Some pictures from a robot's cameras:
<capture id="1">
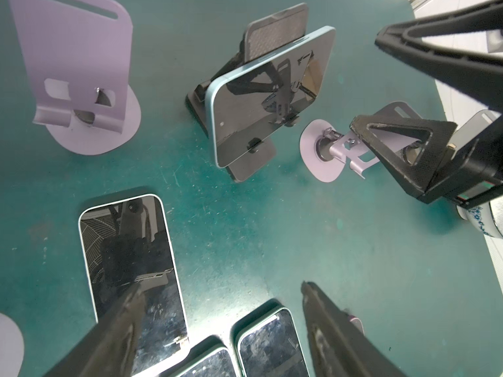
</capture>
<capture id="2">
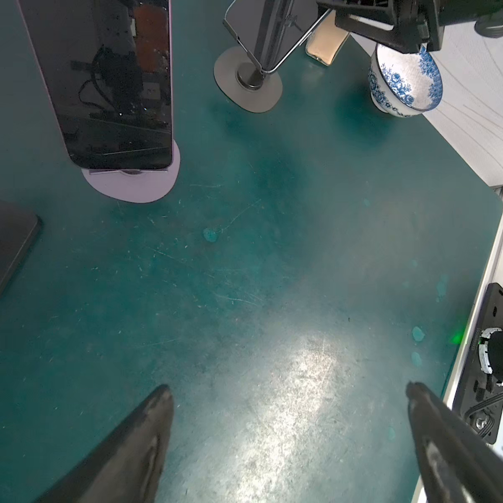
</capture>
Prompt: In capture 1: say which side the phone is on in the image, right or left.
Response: left

